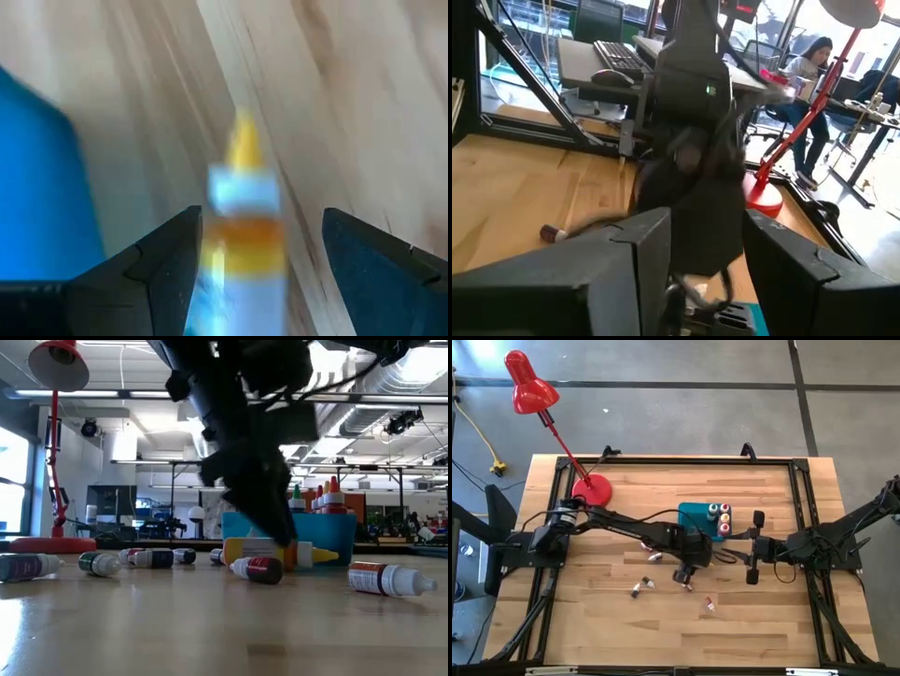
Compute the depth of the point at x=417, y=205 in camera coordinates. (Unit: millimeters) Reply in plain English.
129mm or so.
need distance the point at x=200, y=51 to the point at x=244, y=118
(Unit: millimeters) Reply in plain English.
Estimated: 44mm.
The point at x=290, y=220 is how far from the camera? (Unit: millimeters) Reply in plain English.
Approximately 139mm.
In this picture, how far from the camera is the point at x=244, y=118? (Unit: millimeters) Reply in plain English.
The depth is 150mm.
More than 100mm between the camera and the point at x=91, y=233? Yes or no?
Yes
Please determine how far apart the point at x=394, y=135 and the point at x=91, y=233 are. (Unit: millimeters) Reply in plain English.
It's about 152mm.
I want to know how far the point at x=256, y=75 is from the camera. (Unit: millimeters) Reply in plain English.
Estimated at 152mm.
